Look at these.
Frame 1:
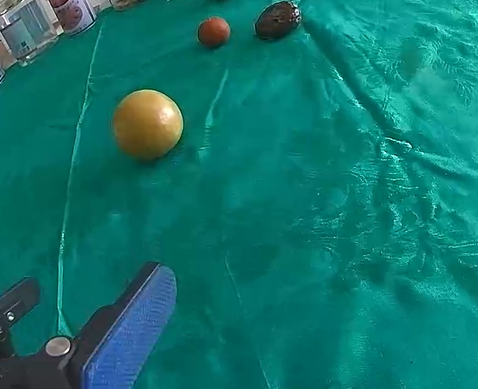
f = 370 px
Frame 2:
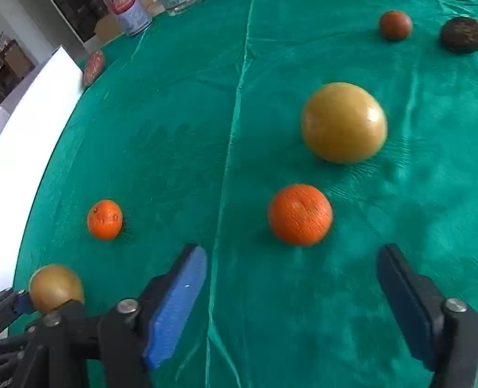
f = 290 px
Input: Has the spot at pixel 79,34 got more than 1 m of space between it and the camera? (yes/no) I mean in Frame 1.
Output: no
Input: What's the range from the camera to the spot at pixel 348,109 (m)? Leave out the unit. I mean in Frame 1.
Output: 0.237
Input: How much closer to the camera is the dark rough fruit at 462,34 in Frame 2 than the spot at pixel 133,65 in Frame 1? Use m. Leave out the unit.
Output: 0.233
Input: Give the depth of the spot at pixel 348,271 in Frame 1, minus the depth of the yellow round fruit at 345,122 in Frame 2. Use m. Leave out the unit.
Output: 0.027
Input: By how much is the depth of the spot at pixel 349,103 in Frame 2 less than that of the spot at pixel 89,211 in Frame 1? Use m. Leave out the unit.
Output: 0.119
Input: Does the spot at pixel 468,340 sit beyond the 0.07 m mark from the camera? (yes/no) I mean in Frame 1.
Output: yes
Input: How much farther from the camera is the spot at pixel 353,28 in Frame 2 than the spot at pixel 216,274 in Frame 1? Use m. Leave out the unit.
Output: 0.041
